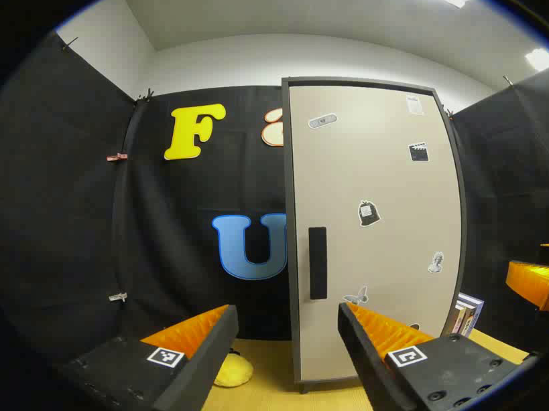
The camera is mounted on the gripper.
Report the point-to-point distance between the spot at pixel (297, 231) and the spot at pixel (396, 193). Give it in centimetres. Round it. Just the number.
19
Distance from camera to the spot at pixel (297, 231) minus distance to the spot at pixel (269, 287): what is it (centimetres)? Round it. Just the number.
-43
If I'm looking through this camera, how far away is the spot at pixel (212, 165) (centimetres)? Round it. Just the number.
83
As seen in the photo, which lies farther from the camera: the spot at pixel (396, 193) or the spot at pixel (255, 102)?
spot at pixel (255, 102)
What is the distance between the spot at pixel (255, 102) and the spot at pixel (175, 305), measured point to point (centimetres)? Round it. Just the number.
109
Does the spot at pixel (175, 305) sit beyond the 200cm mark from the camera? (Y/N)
N
